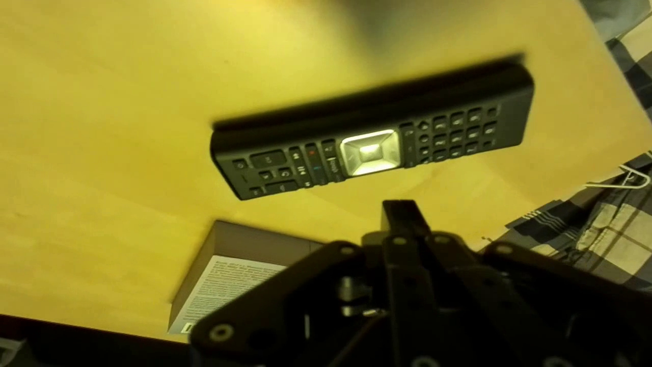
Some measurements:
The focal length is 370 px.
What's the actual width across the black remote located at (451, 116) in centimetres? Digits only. 5.0
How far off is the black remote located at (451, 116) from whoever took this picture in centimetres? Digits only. 21.0
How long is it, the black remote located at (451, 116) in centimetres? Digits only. 18.5
